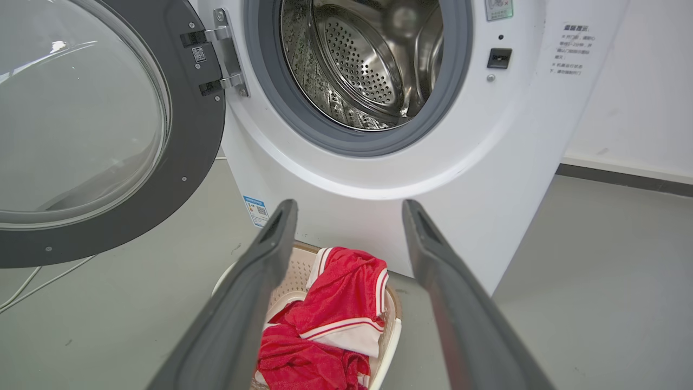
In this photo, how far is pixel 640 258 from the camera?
0.616 m

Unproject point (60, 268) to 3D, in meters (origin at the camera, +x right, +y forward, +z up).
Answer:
(-0.829, 0.751, -0.226)

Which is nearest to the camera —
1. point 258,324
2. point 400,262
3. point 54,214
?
point 258,324

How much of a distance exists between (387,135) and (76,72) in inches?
16.80

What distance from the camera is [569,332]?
51.0 cm

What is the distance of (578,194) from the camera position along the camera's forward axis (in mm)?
809

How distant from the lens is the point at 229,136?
56.8 centimetres

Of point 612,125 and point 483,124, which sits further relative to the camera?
point 612,125

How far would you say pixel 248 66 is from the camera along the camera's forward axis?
0.468m

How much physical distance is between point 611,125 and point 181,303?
1255 mm

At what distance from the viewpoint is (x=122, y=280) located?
0.699 meters

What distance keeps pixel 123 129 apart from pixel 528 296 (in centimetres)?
81.9

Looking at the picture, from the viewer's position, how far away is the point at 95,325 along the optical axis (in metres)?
0.603

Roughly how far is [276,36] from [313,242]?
0.454 meters

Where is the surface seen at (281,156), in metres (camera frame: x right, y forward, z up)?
(-0.126, 0.554, 0.073)

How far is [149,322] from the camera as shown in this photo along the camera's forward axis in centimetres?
60.2

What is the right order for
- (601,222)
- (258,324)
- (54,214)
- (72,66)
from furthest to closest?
(601,222) → (54,214) → (72,66) → (258,324)

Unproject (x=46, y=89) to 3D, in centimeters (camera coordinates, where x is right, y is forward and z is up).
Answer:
(-36.5, 31.1, 12.6)

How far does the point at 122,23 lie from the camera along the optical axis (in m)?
0.334

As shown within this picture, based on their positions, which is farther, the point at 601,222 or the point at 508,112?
the point at 601,222

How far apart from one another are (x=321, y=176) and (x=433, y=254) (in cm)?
46.9

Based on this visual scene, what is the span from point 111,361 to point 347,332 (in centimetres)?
50.5

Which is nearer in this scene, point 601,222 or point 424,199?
point 424,199
